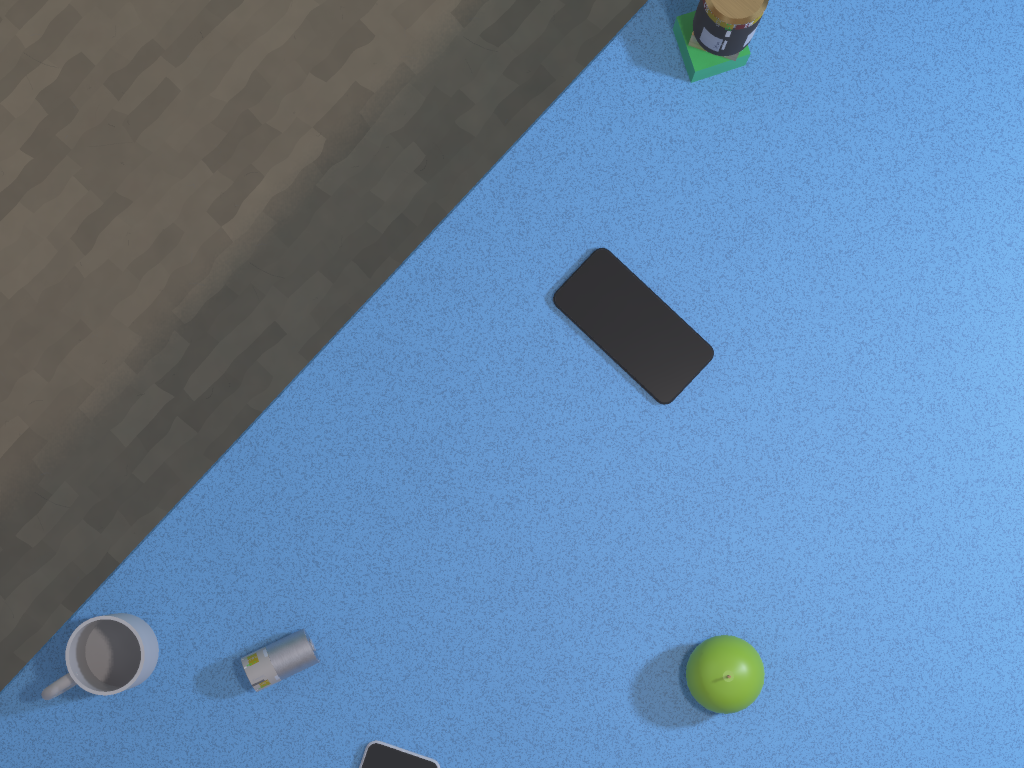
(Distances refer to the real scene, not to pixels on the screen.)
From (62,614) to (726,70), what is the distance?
109.4 centimetres

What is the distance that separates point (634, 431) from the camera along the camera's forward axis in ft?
7.06

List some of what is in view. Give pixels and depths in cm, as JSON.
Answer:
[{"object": "mug", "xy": [108, 656], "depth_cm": 213.4}]

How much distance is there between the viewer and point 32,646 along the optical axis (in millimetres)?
2790

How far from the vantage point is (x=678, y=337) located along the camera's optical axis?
2.15 m

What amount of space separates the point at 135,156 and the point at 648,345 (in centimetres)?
91.2

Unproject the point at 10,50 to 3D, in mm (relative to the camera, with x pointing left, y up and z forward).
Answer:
(589, 392, 2837)

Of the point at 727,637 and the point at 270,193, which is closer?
the point at 727,637

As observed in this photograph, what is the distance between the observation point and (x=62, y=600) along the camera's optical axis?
109.99 inches

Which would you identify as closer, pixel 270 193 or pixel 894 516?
pixel 894 516

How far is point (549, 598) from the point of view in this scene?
214.1 cm

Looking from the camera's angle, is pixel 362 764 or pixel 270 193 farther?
pixel 270 193

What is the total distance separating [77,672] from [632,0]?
3.798ft

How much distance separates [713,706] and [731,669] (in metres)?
0.04

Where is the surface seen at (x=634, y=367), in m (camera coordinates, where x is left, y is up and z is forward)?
(-0.109, 0.015, 2.147)

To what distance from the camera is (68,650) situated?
2.06 m

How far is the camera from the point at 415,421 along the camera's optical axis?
2.15 meters

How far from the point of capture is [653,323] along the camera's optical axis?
2.15 m
